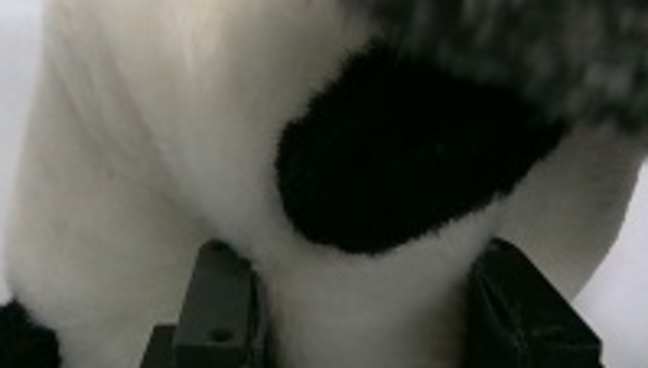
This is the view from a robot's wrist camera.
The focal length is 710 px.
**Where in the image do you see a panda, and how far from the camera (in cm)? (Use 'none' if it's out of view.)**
<255, 154>, 9.9 cm

